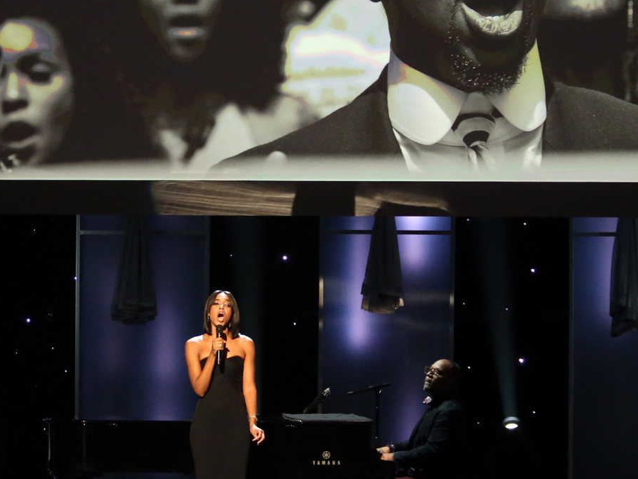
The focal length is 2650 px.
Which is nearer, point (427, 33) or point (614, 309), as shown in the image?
point (427, 33)

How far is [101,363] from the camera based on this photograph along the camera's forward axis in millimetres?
20556

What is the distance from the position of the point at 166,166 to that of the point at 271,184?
0.62 m

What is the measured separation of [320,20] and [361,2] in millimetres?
257

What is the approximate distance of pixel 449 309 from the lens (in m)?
20.3

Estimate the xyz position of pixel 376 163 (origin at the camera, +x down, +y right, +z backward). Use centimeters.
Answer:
(-43, 32, -1492)

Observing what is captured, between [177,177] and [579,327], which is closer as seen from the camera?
[177,177]

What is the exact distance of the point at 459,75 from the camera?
15.0 m

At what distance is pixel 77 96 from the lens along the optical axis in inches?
599

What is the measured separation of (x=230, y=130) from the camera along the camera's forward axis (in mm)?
15046

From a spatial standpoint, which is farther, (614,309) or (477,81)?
(614,309)

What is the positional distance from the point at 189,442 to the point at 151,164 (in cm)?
211

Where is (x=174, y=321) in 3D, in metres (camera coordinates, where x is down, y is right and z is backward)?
(0.63, -1.12, -20.54)

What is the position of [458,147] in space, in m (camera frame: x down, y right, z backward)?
(-0.51, 0.78, -14.94)

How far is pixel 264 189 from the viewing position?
14940mm

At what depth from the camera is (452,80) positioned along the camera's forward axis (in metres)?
15.0

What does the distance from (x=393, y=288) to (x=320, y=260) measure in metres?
1.85

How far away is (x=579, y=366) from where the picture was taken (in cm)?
2013

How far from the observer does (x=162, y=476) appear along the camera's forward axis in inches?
797

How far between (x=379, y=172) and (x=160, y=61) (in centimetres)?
142

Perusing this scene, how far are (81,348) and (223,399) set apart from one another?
8.21 metres
